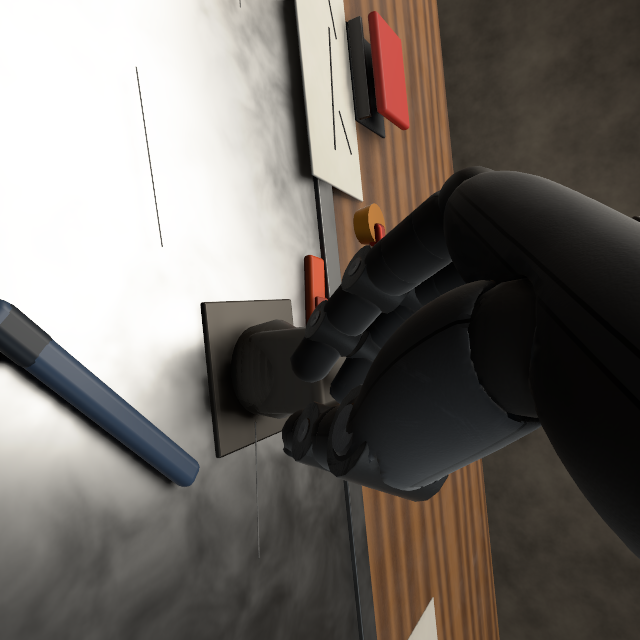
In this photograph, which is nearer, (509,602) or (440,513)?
(440,513)

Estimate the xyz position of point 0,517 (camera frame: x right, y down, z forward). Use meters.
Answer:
(-0.146, 0.090, 0.229)

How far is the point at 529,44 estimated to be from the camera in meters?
2.146

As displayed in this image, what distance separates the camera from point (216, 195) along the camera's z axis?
375 millimetres

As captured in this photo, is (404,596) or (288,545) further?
(404,596)

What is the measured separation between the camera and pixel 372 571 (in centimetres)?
55.5

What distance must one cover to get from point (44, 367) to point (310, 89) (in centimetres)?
36.6

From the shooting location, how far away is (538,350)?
75mm

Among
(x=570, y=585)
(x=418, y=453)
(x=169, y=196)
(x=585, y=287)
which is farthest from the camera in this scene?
(x=570, y=585)

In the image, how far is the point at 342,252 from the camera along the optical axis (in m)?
0.557

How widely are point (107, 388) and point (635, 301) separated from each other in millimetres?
257

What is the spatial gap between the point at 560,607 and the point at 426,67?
91.53 inches

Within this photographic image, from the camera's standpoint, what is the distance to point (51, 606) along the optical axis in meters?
0.246

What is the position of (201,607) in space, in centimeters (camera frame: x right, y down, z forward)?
(-7.7, 18.8, 32.9)

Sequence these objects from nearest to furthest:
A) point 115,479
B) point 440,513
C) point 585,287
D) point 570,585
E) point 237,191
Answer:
point 585,287
point 115,479
point 237,191
point 440,513
point 570,585

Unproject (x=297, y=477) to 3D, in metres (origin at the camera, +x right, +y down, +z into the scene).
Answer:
(-0.019, 0.136, 0.435)

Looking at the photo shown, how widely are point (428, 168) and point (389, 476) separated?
823 millimetres

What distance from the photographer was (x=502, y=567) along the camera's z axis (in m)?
2.326

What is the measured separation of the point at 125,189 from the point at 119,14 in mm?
111

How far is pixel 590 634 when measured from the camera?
7.070 feet

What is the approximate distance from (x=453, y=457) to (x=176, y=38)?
36.2 cm

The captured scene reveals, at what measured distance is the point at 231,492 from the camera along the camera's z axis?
36.2 centimetres
